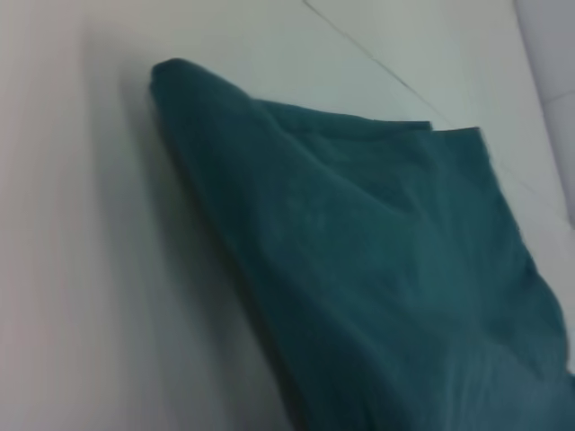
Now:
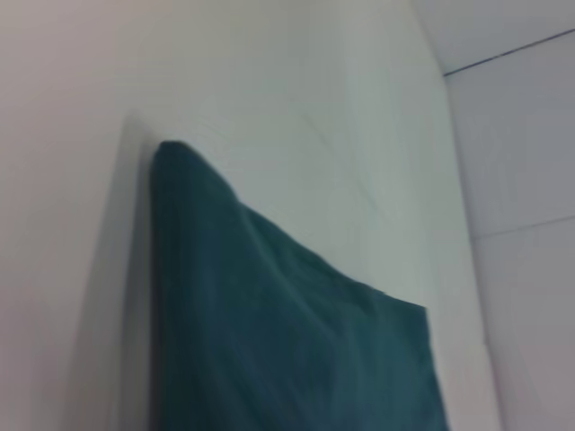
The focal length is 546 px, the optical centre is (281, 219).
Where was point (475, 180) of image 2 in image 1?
[536, 29]
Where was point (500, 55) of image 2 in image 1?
out of view
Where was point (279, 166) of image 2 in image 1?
[231, 47]
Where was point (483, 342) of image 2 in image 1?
[569, 218]
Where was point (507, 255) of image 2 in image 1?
out of view
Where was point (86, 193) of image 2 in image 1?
out of view
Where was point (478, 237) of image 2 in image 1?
[548, 97]
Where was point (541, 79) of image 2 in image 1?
out of view
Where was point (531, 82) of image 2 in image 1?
out of view
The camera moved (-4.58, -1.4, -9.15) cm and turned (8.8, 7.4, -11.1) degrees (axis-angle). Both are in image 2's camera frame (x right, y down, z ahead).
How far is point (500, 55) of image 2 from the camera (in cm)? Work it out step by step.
In image 1: out of view, so can't triangulate
Depth ≈ 108.3 cm
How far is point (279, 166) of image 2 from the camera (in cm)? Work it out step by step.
In image 1: (231, 47)
Lens distortion: small
Without the rotation = (231, 47) rotated by (-8.8, -7.4, 11.1) degrees = (188, 120)
Shift in x = 188 − 279 = -91 px
Pixels from centre = 188 − 281 = -93 px
Depth = (focal length × move right − pixels from centre × move ahead) ÷ shift = (546 × (-4.58) − (-93) × (-9.15)) ÷ (-91) = (-2500.68 − 850.95) ÷ (-91) = -3351.63 ÷ (-91) = 36.8 cm
